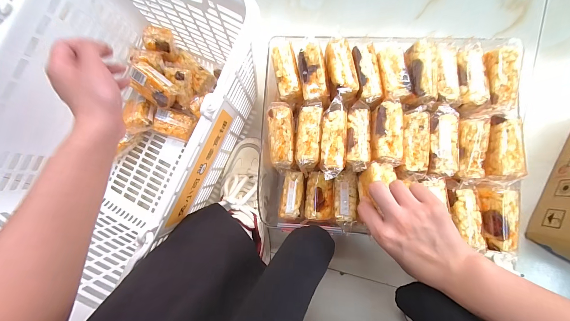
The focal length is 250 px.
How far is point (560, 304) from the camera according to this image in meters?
0.199

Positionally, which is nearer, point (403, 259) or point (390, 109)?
point (403, 259)

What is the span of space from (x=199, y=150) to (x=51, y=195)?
0.146 m

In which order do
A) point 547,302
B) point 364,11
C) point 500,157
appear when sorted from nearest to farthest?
point 547,302
point 500,157
point 364,11

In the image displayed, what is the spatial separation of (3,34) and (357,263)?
24.36 inches

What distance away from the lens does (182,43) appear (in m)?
0.486

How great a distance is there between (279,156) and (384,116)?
0.148 meters

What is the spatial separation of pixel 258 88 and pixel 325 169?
26.1 centimetres

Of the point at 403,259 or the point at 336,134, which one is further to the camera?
the point at 336,134

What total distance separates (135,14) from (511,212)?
65.4 centimetres

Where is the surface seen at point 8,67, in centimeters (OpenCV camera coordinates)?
(-36.3, -12.2, 32.7)

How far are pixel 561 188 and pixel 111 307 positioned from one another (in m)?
0.626

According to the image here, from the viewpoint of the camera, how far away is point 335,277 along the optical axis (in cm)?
47.4

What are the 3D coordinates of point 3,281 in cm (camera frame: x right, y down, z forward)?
(-20.5, 8.8, 18.1)

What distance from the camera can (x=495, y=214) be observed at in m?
0.310

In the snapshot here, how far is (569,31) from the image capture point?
1.590 ft

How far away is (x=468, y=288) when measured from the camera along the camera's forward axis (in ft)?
0.756

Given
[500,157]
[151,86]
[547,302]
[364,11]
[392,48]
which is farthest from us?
[364,11]

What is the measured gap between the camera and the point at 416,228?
24.6 centimetres

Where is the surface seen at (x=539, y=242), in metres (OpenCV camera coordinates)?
(0.432, 0.139, 0.423)

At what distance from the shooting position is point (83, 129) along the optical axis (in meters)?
0.239

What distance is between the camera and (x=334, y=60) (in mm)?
339

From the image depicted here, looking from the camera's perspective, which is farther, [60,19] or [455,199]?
[60,19]
